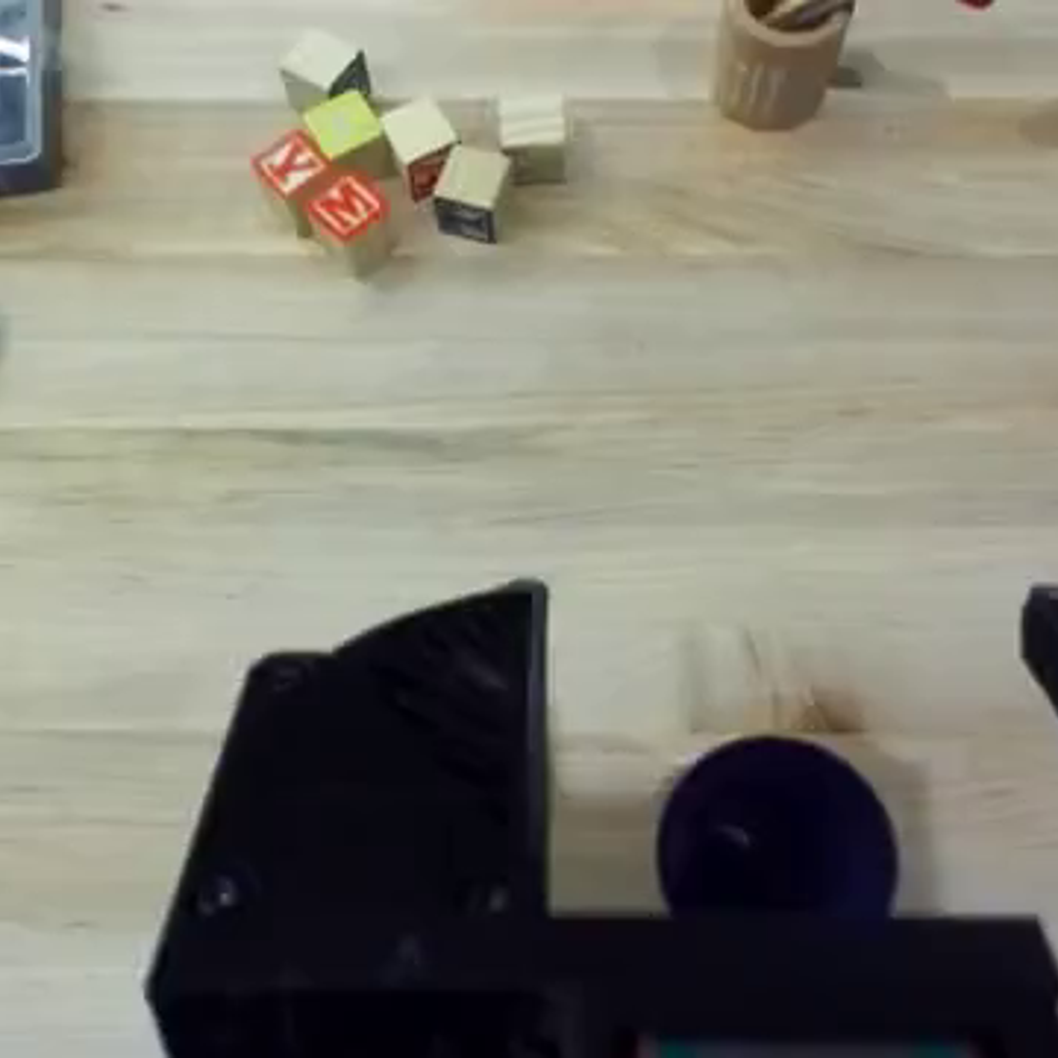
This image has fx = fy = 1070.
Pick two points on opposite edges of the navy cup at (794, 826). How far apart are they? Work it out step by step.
Physical span ≈ 7.2 cm
Edges: (660, 822), (892, 829)
Apparent span = sqrt((892 - 660)^2 + (829 - 822)^2) = 232 px
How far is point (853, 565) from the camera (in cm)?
46.5
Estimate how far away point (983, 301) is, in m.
0.51
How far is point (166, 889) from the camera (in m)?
0.43
